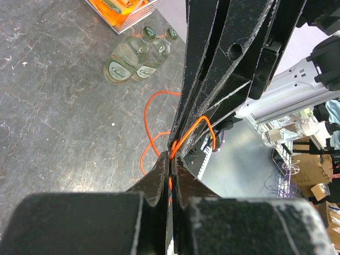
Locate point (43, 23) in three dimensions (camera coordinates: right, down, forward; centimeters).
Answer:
(-28.1, -22.7, 44.6)

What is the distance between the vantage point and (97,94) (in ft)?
1.555

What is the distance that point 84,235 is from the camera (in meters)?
0.030

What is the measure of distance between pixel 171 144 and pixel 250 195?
11.8 centimetres

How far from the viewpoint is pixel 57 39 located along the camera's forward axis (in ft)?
1.486

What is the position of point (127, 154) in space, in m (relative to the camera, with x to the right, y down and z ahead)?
(-0.103, 0.061, 0.472)

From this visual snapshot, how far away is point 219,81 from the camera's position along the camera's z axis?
13.0 centimetres

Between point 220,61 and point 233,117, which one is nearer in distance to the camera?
point 220,61

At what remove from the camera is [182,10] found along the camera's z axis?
2.379ft

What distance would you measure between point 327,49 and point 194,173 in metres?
0.407

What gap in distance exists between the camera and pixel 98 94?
47.4 centimetres

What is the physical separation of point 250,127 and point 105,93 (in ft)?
2.028

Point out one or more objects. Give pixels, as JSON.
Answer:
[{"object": "thin orange wire cable", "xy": [145, 112]}]

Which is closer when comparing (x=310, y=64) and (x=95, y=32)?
(x=310, y=64)

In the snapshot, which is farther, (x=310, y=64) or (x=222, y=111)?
(x=310, y=64)

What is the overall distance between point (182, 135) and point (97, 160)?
328 millimetres

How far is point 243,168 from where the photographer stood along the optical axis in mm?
737

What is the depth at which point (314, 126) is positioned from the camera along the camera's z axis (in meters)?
0.759
